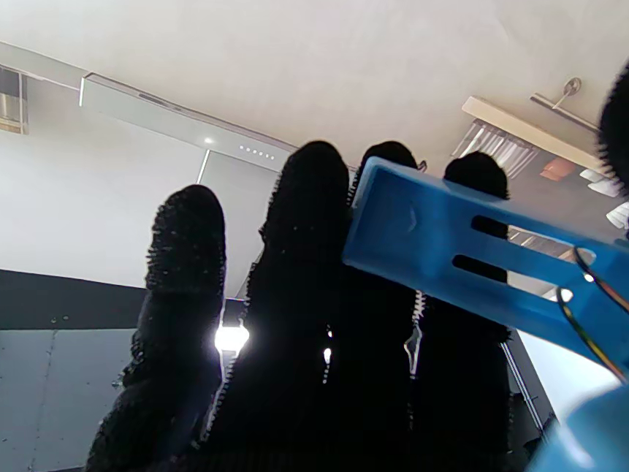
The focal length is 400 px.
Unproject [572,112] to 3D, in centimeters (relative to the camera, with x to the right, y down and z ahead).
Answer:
(47.6, -22.7, 68.9)

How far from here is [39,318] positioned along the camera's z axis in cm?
222.1

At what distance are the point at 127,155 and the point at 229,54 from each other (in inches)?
9.76

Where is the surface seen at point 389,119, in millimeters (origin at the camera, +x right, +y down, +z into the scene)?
(130, -201, 673)

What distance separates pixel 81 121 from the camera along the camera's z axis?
2.066 feet

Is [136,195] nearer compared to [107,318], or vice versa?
[136,195]

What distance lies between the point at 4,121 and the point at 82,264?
34.9cm

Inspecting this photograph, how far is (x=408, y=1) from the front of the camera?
54.0cm

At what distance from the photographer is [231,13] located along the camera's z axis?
21.17 inches

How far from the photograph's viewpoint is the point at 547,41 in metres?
0.592

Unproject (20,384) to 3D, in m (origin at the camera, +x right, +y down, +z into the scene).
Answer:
(-1.314, 0.668, 1.925)

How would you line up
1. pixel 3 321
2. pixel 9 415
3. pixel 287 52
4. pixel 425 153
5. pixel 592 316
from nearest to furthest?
pixel 592 316, pixel 287 52, pixel 425 153, pixel 9 415, pixel 3 321

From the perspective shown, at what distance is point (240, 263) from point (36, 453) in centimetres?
152.3

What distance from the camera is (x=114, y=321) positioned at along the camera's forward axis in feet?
7.902

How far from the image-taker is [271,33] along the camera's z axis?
22.02 inches

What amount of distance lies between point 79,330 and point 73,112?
1983 mm

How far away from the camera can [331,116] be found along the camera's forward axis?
660 mm

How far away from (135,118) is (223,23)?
19.7 centimetres

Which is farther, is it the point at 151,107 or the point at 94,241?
the point at 94,241

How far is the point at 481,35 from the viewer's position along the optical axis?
580 mm

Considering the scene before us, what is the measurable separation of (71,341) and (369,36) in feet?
7.395

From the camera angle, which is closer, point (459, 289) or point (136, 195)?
point (459, 289)

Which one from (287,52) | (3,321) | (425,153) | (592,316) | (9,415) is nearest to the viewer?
(592,316)
